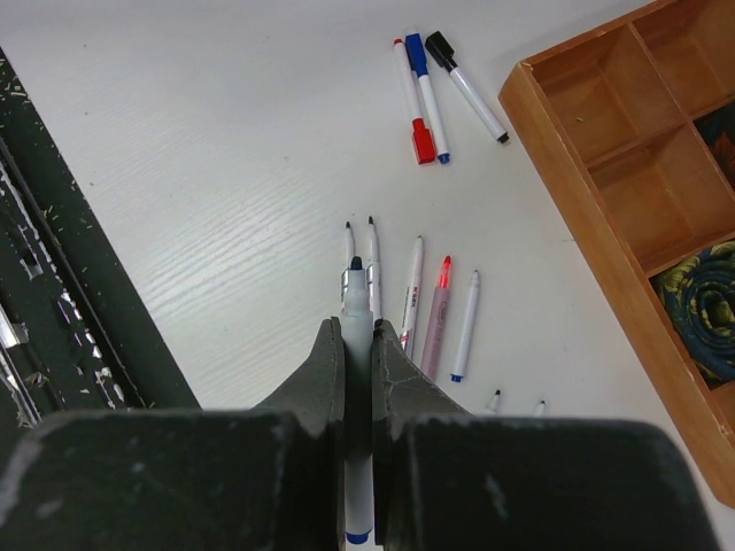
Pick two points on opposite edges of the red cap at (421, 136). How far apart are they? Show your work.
Physical size ≈ 3.7 cm
Endpoints: (418, 117), (427, 163)
Apparent size = √((427 − 418)² + (163 − 117)²) = 47 px
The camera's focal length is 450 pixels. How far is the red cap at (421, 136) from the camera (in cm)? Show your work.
Distance from the camera = focal length × physical size ÷ apparent size = 450 × 3.7 ÷ 47 = 35.4 cm
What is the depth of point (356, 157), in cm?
35.2
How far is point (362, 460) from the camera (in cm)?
10.8
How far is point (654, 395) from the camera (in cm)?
33.0
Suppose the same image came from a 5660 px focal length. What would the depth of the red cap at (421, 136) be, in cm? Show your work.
Distance from the camera = focal length × physical size ÷ apparent size = 5660 × 3.7 ÷ 47 = 445.6 cm
